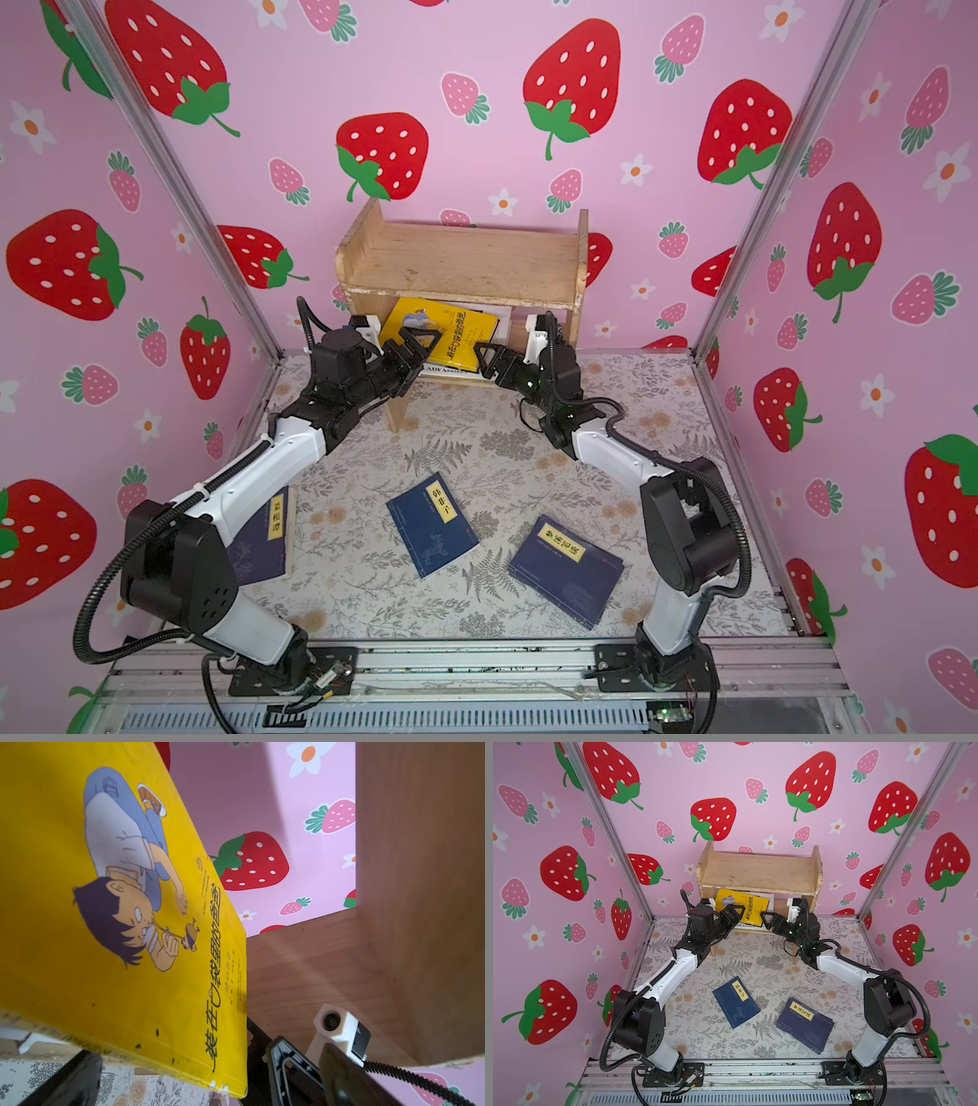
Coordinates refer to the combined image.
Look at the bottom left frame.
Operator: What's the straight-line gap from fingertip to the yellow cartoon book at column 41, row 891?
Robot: The yellow cartoon book at column 41, row 891 is 3.3 in away.
